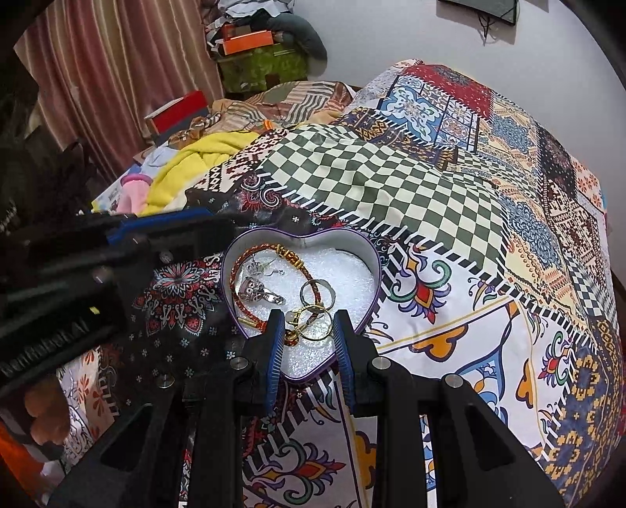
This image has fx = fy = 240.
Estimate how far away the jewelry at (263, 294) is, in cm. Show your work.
Real span ≈ 3.1 cm
Edges: (240, 285), (285, 302)
Span in pixels = √((285 - 240)² + (302 - 285)²) = 48 px
Distance from the camera = focal length × real span / span in pixels = 240 × 3.1 / 48 = 15.5 cm
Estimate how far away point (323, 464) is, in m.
0.10
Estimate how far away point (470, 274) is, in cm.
14.1
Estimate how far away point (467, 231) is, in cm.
16.0
